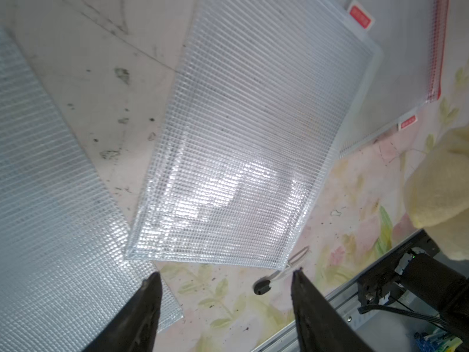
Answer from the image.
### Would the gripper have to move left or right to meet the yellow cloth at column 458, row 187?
right

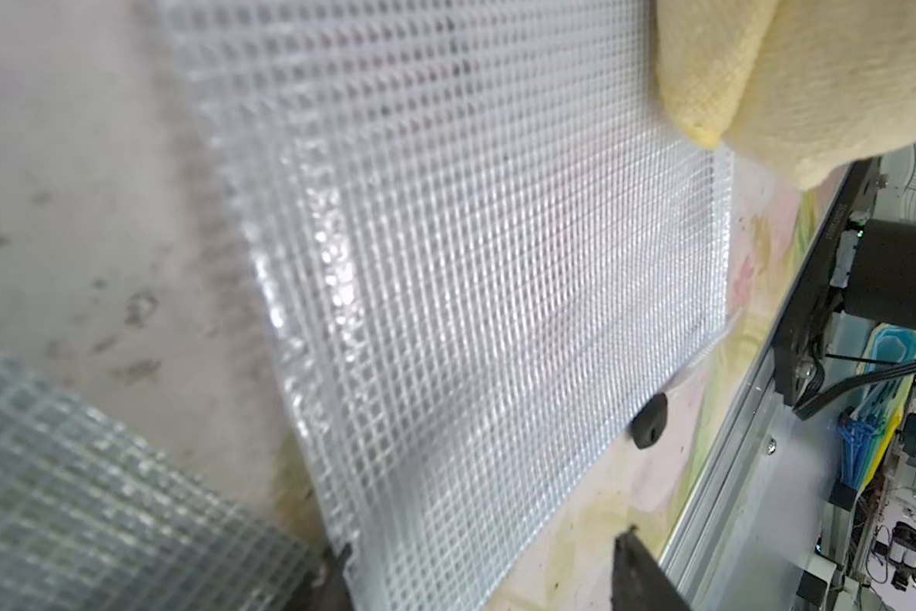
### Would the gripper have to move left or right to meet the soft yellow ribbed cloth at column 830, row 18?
right

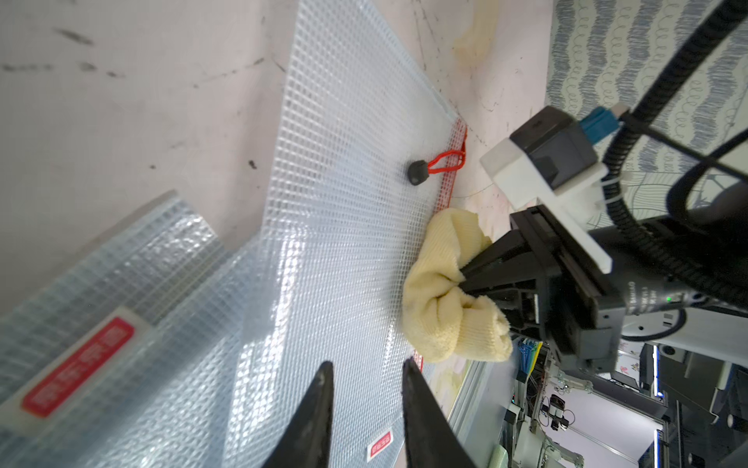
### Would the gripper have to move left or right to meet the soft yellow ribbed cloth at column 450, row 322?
right

